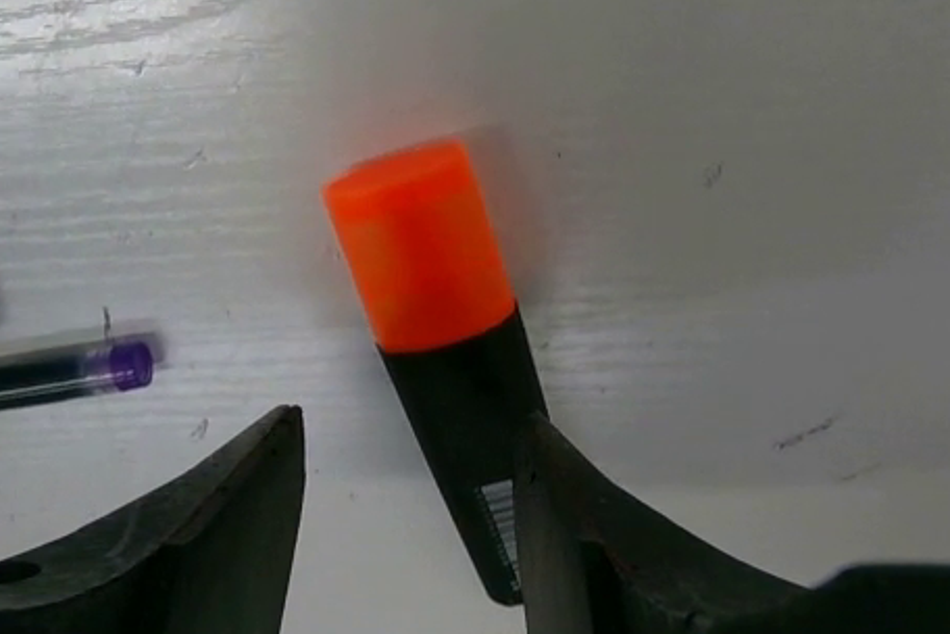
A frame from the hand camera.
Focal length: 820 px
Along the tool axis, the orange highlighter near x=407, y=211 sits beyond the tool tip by 0.02 meters.
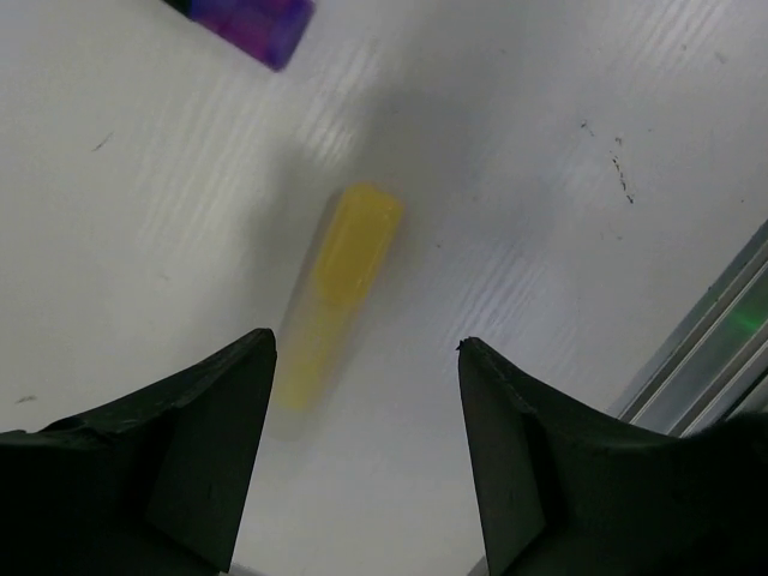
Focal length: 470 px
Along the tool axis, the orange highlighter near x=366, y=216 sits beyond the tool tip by 0.06 meters.
